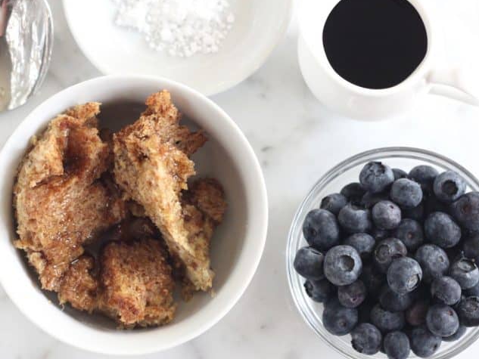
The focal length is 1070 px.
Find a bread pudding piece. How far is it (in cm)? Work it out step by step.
Pixel: (164, 181)
Endpoints: (147, 98), (197, 289)
Size in the image = sqrt((197 - 147)**2 + (289 - 98)**2) = 197 px
Physical size ~ 7.6 cm
Depth = focal length * physical size / size in the image = 1070 * 7.6 / 197 = 41.3 cm
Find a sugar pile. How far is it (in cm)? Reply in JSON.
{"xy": [175, 8], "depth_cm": 46.0}
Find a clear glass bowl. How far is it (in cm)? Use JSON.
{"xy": [352, 176], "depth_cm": 46.0}
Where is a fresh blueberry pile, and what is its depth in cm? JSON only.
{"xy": [400, 260], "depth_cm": 40.9}
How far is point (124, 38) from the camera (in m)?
0.47
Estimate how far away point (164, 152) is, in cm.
40.7
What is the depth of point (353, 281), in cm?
41.3
